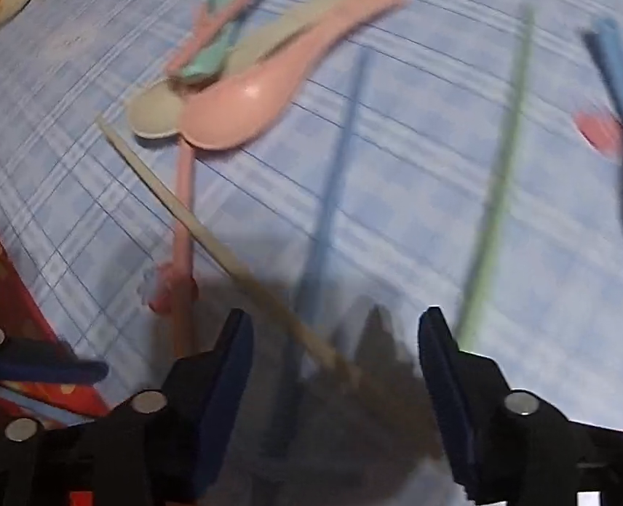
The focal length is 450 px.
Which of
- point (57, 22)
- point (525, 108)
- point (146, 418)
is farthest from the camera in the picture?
point (57, 22)

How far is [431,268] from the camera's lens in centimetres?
16.9

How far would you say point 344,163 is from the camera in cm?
19.4

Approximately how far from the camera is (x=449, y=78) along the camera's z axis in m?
0.200

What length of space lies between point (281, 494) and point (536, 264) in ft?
0.427

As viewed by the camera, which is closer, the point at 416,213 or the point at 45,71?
the point at 416,213

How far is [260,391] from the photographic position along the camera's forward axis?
6.53 inches

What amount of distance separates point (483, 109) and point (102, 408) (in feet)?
0.725

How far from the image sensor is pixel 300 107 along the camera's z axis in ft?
0.694

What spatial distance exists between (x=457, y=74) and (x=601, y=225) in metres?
0.101

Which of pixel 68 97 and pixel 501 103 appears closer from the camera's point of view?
pixel 501 103

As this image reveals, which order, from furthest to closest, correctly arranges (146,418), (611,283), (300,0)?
(300,0) → (611,283) → (146,418)

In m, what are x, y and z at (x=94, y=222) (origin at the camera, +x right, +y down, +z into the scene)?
(-0.113, -0.014, 0.215)

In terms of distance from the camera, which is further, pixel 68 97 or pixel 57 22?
pixel 57 22

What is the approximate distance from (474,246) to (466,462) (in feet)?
0.361

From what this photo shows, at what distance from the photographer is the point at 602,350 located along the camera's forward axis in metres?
0.141

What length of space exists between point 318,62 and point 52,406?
0.221 meters

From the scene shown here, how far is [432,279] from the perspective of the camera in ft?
0.548

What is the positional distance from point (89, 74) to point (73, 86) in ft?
0.047

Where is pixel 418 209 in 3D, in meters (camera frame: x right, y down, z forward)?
(0.043, -0.017, 0.179)

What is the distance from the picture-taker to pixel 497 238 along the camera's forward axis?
0.166 metres

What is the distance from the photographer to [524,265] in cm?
16.0

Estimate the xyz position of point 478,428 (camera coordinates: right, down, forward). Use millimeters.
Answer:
(30, 33, 75)
